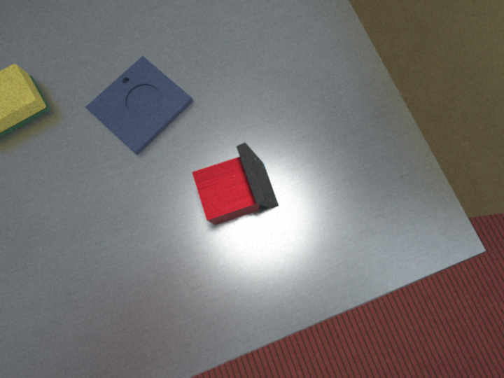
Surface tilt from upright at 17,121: 2°
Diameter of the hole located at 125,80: 9 mm
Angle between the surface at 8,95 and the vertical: 90°
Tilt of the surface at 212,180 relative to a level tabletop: 0°
